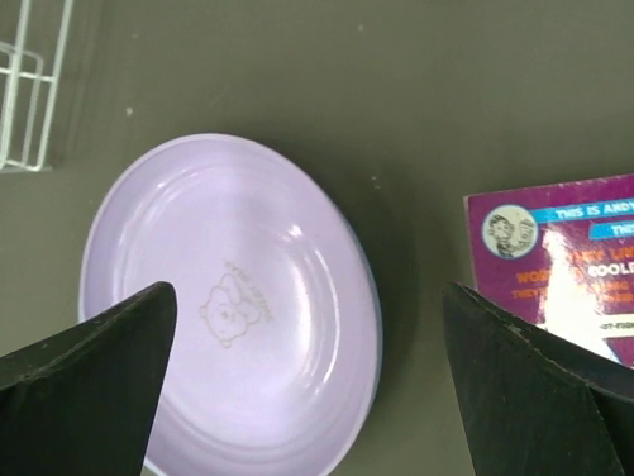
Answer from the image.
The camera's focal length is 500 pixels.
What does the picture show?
A pale purple plate with a faint cartoon bear design sits on a dark grey surface between two black gripper fingers, with a purple printed book or card to the right and part of a white wire rack at the top left.

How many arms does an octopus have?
An octopus has eight arms.

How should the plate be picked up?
Grip it gently by the rim and keep it level as you lift.

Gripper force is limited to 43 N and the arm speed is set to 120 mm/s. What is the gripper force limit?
The gripper force limit is 43 N.

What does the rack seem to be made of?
It looks like white-coated metal wire.

What's the distance to the purple plate at <233, 310> from the camera position? Answer in a sentence.
Seen from the camera, the purple plate at <233, 310> lies at a depth of 29 cm.

